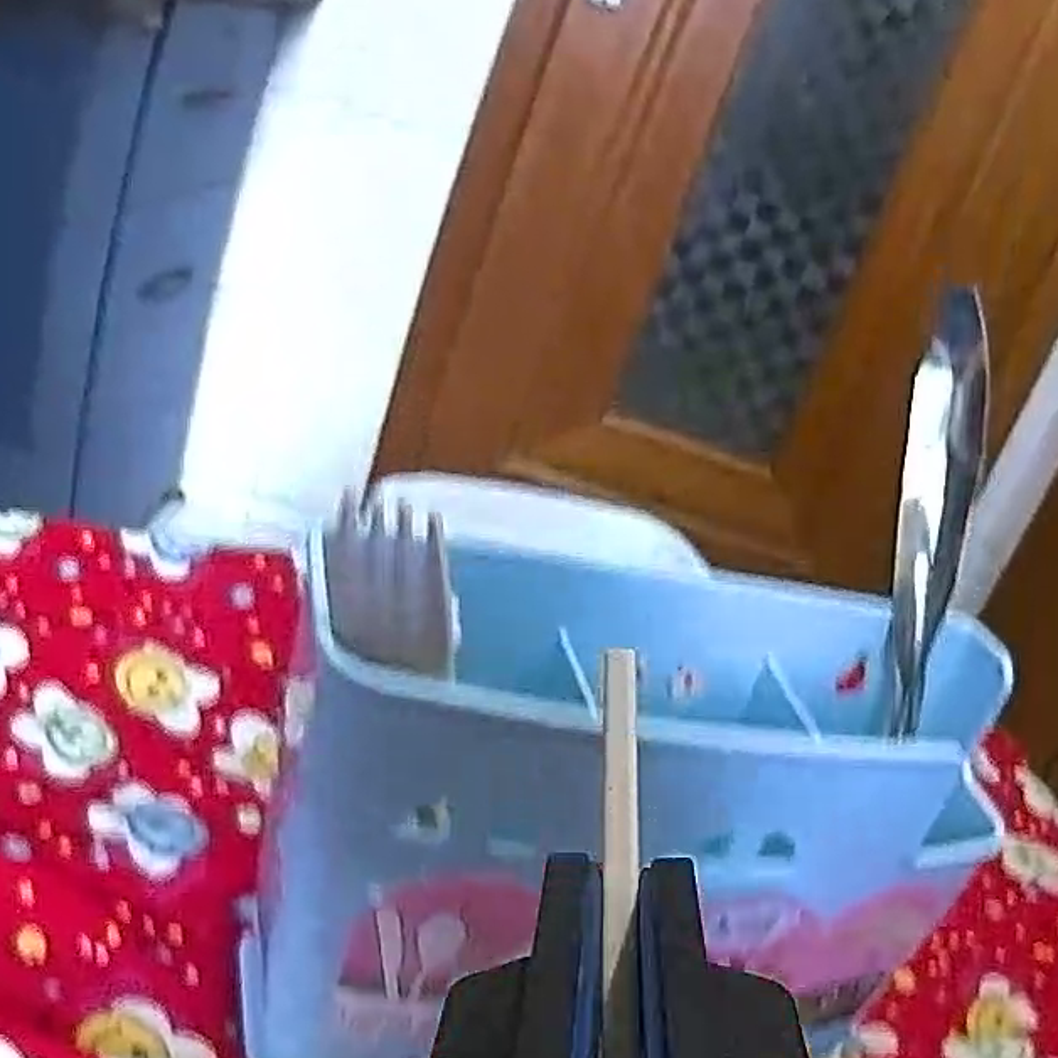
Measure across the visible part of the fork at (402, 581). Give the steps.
Actual span ~ 2.8 cm
Endpoints: (326, 590), (448, 577)
Apparent span = sqrt((448 - 326)**2 + (590 - 577)**2) = 123 px
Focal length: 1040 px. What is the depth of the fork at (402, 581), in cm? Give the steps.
Depth = focal length * actual span / apparent span = 1040 * 2.8 / 123 = 23.7 cm
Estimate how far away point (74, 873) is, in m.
0.272
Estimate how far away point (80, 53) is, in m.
0.698
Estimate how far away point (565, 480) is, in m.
1.522
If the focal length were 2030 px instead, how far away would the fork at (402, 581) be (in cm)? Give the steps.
Depth = focal length * actual span / apparent span = 2030 * 2.8 / 123 = 46.2 cm
